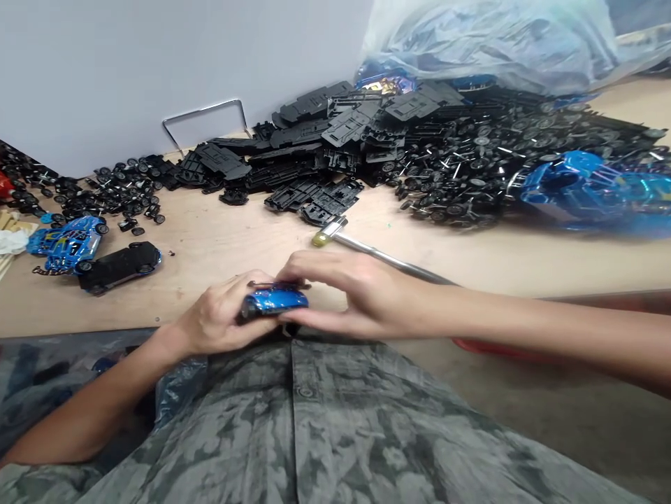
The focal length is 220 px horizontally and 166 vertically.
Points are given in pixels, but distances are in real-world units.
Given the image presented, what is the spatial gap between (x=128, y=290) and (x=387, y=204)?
448 mm

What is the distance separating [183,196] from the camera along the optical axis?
0.333 metres

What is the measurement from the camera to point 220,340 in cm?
17.7

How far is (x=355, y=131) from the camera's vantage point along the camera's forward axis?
377mm

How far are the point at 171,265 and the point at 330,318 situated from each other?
27.2cm

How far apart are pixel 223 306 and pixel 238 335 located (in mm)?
41

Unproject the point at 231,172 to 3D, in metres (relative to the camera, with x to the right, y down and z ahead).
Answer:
(-0.171, -0.183, 0.337)

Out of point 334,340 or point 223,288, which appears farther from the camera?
point 334,340

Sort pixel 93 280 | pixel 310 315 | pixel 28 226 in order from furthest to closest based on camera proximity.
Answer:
1. pixel 28 226
2. pixel 93 280
3. pixel 310 315

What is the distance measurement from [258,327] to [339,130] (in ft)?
1.294

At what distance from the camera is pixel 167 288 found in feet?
0.872

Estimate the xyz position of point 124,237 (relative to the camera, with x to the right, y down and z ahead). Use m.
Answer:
(-0.352, -0.033, 0.278)

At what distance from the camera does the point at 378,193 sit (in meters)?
0.403

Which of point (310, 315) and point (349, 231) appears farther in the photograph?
point (349, 231)

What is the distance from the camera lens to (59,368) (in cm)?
64.1

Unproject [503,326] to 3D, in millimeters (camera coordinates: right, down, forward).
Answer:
(100, 64, 187)

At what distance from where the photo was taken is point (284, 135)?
0.384 m

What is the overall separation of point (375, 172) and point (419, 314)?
32.0cm

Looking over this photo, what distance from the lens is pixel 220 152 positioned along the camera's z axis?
34.8 cm

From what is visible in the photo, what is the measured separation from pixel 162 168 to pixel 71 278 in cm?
31.3

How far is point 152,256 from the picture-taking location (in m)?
0.249

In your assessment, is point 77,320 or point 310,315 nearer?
point 310,315

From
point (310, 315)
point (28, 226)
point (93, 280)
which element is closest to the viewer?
point (310, 315)
